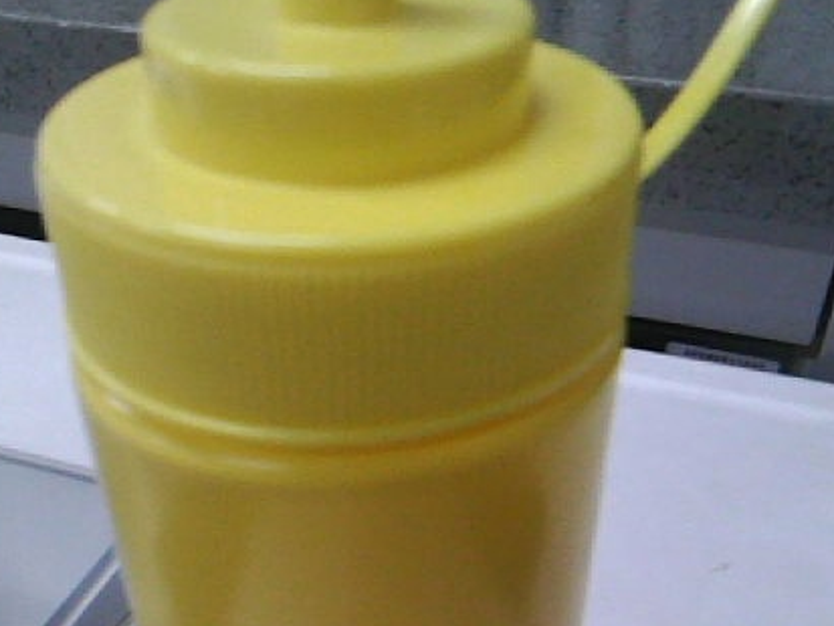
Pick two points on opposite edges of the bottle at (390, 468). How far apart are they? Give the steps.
Actual size ≈ 5.7 cm
Edges: (99, 468), (600, 468)
Size in pixels = 600 − 99 = 501 px
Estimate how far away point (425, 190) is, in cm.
8.6
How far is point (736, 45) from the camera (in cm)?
12.4
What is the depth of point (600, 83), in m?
0.111
